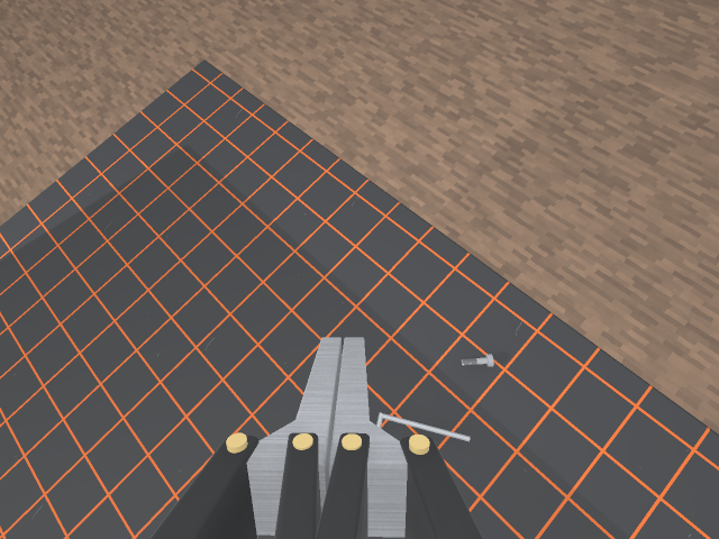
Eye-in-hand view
Q1. The point at x=19, y=482 or the point at x=419, y=76: which one is farther away from the camera?
A1. The point at x=419, y=76 sits farther back.

Q2. Does the point at x=114, y=368 sit beyond the 80 centimeters mark from the camera? True or false?
A2. False.

Q3. Find the distance between the point at x=329, y=76 and the camera.
A3. It's roughly 174.9 centimeters from the lens.

Q4. What distance is the hex key at x=420, y=427 from the camera at?
A4. Its depth is about 37.1 centimeters.

Q5. In terms of depth, which comes first from the camera: the bolt at x=480, y=361 or the point at x=647, y=319?
A5. The bolt at x=480, y=361 is in front.

